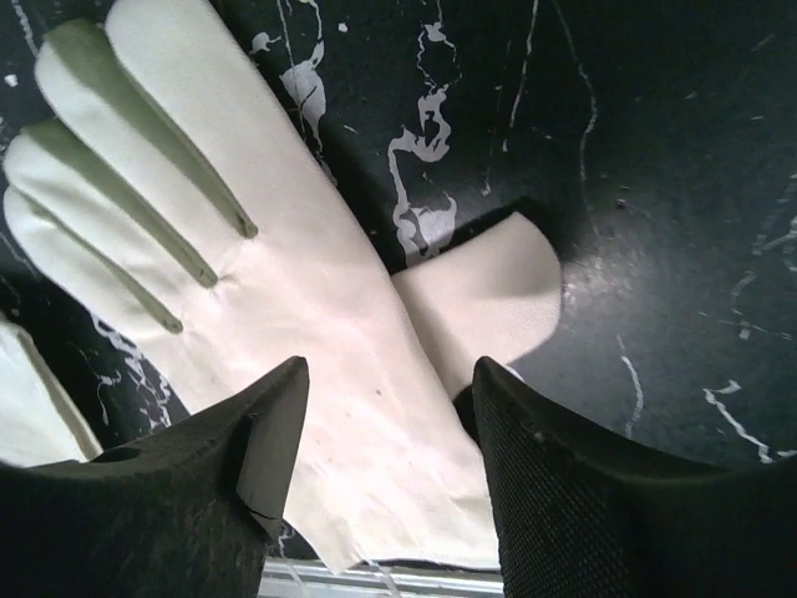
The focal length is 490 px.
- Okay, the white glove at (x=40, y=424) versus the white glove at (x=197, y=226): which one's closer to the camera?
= white glove at (x=197, y=226)
